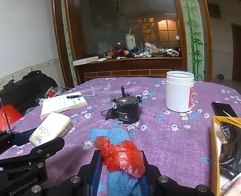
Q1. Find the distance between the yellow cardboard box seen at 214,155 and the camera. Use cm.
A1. 15.6 cm

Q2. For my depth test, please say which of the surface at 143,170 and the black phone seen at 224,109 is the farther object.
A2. the black phone seen at 224,109

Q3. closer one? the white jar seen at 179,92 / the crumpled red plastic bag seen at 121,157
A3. the crumpled red plastic bag

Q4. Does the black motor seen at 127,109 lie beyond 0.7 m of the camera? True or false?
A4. false

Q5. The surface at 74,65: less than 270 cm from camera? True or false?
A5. true

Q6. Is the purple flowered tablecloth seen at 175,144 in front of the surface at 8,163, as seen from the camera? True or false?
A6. false

